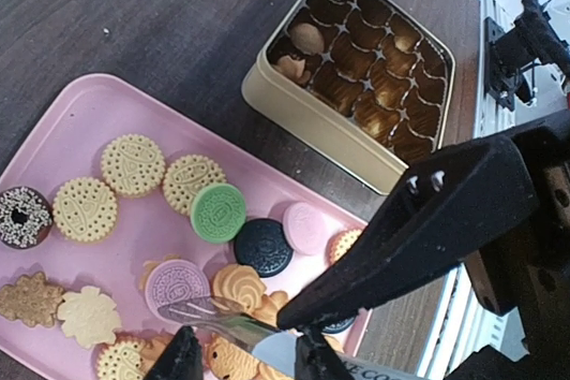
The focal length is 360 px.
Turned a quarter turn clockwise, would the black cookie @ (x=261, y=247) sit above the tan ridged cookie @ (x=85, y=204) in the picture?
no
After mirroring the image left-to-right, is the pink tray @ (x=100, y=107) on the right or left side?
right
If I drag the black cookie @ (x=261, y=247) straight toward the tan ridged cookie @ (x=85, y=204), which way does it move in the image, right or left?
left
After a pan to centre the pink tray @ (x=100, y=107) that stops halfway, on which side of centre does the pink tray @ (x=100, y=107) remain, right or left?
left
